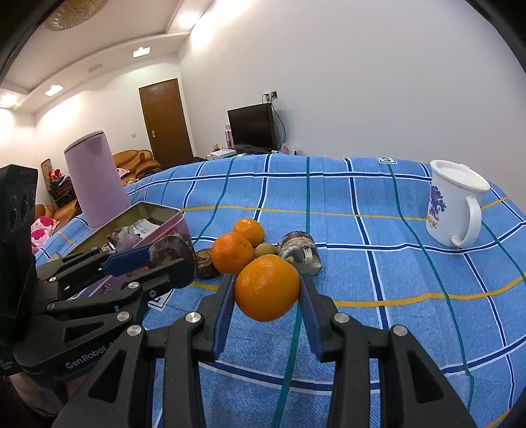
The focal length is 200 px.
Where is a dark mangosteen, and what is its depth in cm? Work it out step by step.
Position in the image: (205, 262)
Edge pixels: (200, 249), (209, 278)
Size in pixels = √((209 - 200)² + (278 - 249)²) = 30 px
True size ≈ 3.5 cm
Distance from the camera = focal length · true size / size in pixels = 200 · 3.5 / 30 = 23.3 cm
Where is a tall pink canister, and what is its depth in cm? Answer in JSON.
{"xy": [95, 184], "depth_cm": 32.8}
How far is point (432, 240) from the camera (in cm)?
20.6
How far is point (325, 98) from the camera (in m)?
1.18
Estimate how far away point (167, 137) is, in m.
3.62
